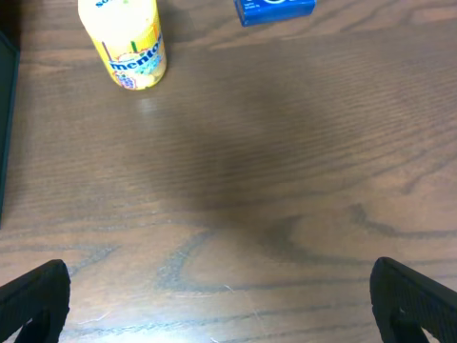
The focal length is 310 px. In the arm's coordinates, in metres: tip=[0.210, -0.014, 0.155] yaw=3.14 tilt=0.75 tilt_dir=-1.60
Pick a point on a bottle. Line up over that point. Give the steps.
Bottle: pixel (121, 24)
Going straight down, the gripper lands at: (211, 277)
Error right in the image: about -0.066 m
Error up in the image: about 0.170 m
Image right, in the arm's axes = (cos(yaw), sin(yaw)) = (cos(3.14), sin(3.14)) = (-1.000, 0.002)
Image up, in the arm's axes = (-sin(yaw), cos(yaw)) = (-0.002, -1.000)
Move = error right * image right + error up * image up = -0.066 * (-1.000, 0.002) + 0.170 * (-0.002, -1.000) = (0.066, -0.170) m
New position = tip + move = (0.210, -0.014) + (0.066, -0.170) = (0.276, -0.184) m
Distance to move = sqrt(0.066^2 + (-0.170)^2) = 0.182 m
Already lined up (within 0.02 m)? 0.182 >= 0.02, so no
